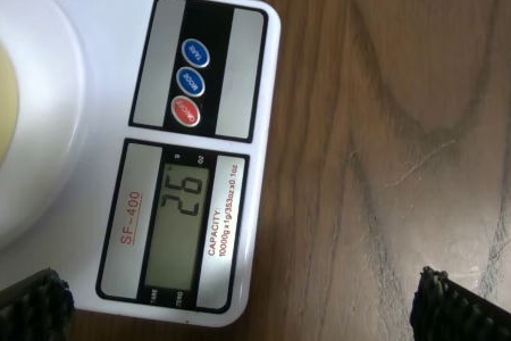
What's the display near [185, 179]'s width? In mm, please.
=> about 20 mm
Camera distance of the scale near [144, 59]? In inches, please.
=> about 6.7 in
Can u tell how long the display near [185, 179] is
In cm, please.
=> about 5.2 cm
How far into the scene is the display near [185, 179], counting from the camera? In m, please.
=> about 0.161 m
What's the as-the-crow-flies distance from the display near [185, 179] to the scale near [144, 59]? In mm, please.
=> about 60 mm
